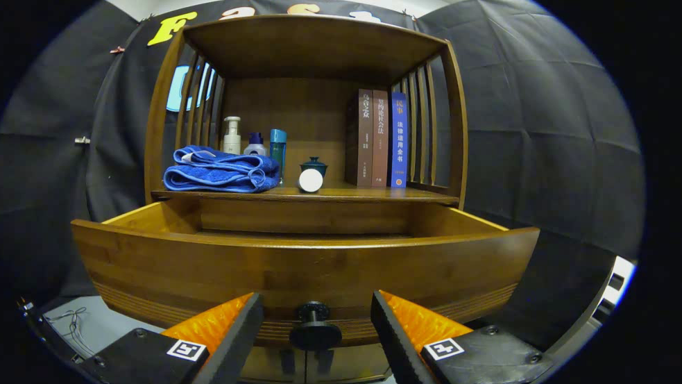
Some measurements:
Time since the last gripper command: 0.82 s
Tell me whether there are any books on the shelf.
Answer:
Yes, there are.
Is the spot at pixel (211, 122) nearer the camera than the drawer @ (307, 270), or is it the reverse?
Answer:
the drawer @ (307, 270)
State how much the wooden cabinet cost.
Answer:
Can't tell from the photo.
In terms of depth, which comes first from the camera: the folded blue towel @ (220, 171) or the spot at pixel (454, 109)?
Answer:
the folded blue towel @ (220, 171)
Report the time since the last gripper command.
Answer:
The time since the last gripper command is 0.82 s.
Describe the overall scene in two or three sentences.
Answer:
A wooden cabinet with an open shelf and a pulled-out drawer stands in front of dark fabric drapes. The shelf holds a folded blue cloth, some bottles, a small dark lidded container, a white round object and a few thick upright books. Two gripper fingers with orange parts reach in from the bottom of the view.
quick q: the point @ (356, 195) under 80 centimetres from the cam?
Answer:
yes
